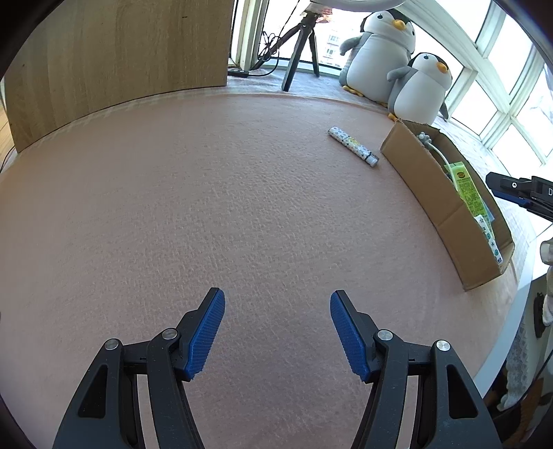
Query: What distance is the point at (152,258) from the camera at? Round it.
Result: 6 in
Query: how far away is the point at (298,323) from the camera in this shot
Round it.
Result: 6 in
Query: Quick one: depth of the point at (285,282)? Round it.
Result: 6 in
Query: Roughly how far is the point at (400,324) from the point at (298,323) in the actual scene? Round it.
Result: 4 in
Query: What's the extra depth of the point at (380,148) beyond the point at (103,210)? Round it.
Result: 5 in
